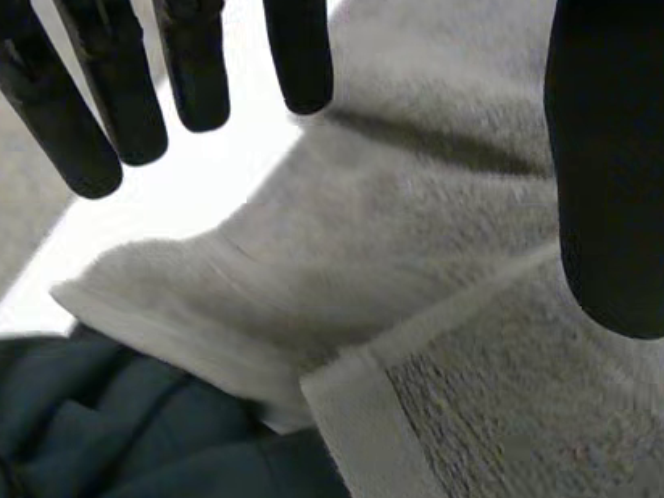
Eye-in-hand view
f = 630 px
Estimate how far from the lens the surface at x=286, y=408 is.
0.262 m
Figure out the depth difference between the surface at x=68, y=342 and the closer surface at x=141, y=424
0.055 m
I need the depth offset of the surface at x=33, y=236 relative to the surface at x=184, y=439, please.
0.324 m
